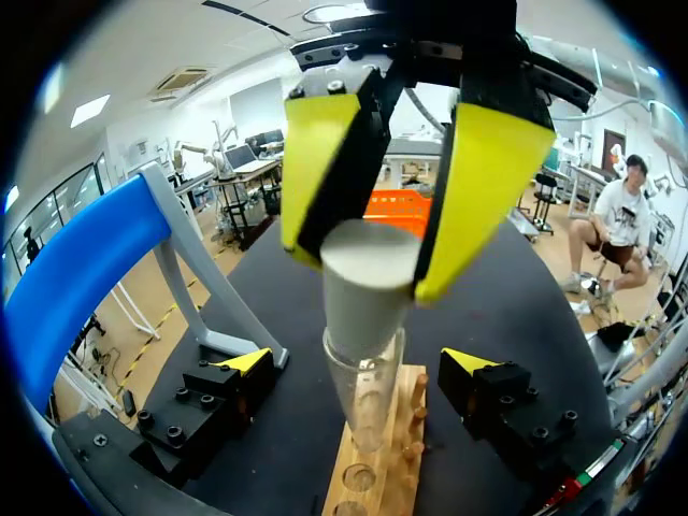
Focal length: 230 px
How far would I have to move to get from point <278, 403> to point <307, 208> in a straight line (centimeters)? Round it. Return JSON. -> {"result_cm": 25}
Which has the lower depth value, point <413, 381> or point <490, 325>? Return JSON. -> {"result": "point <413, 381>"}
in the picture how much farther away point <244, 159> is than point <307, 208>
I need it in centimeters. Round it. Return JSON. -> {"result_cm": 181}
